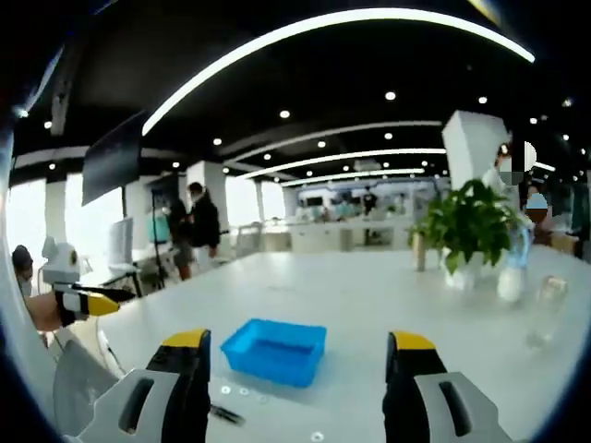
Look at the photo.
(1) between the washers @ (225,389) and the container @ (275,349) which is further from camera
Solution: container
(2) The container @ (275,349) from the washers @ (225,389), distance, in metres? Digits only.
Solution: 0.127
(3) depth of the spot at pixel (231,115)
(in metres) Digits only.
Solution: 2.506
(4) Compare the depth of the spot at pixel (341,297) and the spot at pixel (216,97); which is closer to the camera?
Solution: spot at pixel (341,297)
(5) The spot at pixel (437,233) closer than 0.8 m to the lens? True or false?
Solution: True.
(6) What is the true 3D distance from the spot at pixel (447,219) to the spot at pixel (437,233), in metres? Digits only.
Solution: 0.061
